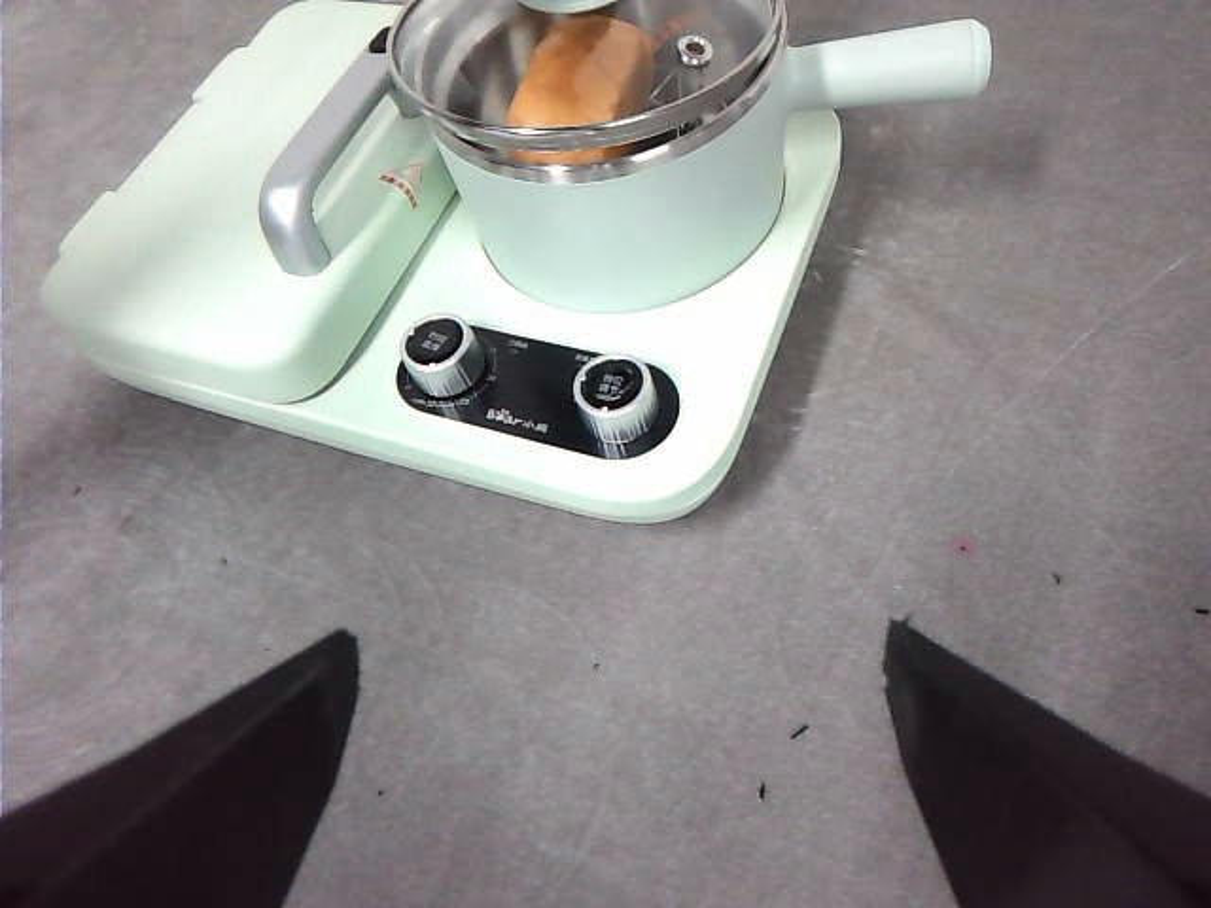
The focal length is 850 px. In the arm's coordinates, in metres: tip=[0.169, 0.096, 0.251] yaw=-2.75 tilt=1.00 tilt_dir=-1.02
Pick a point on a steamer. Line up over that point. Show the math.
Steamer: pixel (634, 209)
Spot straight below the gripper: (767, 894)
Offset right in the picture ≈ -0.020 m
Offset up in the picture ≈ 0.229 m
Picture right, in the arm's axes = (cos(yaw), sin(yaw)) = (cos(-2.75), sin(-2.75)) = (-0.924, -0.382)
Picture up, in the arm's axes = (-sin(yaw), cos(yaw)) = (0.382, -0.924)
Move = offset right × picture right + offset up × picture up = -0.020 × (-0.924, -0.382) + 0.229 × (0.382, -0.924) = (0.106, -0.204) m
Target = tip + move = (0.169, 0.096) + (0.106, -0.204) = (0.275, -0.108) m
Length of the move = √(0.106² + (-0.204)²) = 0.230 m
Lined up already (within 0.02 m)? 0.230 ≥ 0.02, so no
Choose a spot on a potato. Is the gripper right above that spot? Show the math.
Potato: pixel (578, 76)
Spot straight below the gripper: (767, 894)
Offset right in the picture ≈ -0.037 m
Offset up in the picture ≈ 0.282 m
Picture right, in the arm's axes = (cos(yaw), sin(yaw)) = (cos(-2.75), sin(-2.75)) = (-0.924, -0.382)
Picture up, in the arm's axes = (-sin(yaw), cos(yaw)) = (0.382, -0.924)
Move = offset right × picture right + offset up × picture up = -0.037 × (-0.924, -0.382) + 0.282 × (0.382, -0.924) = (0.142, -0.246) m
Target = tip + move = (0.169, 0.096) + (0.142, -0.246) = (0.311, -0.150) m
Length of the move = √(0.142² + (-0.246)²) = 0.284 m
Lined up (within 0.02 m)? 0.284 ≥ 0.02, so no
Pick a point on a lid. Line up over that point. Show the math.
Lid: pixel (445, 57)
Spot straight below the gripper: (767, 894)
Offset right in the picture ≈ -0.095 m
Offset up in the picture ≈ 0.303 m
Picture right, in the arm's axes = (cos(yaw), sin(yaw)) = (cos(-2.75), sin(-2.75)) = (-0.924, -0.382)
Picture up, in the arm's axes = (-sin(yaw), cos(yaw)) = (0.382, -0.924)
Move = offset right × picture right + offset up × picture up = -0.095 × (-0.924, -0.382) + 0.303 × (0.382, -0.924) = (0.204, -0.244) m
Target = tip + move = (0.169, 0.096) + (0.204, -0.244) = (0.373, -0.148) m
Length of the move = √(0.204² + (-0.244)²) = 0.318 m
Lined up already (within 0.02 m)? 0.318 ≥ 0.02, so no
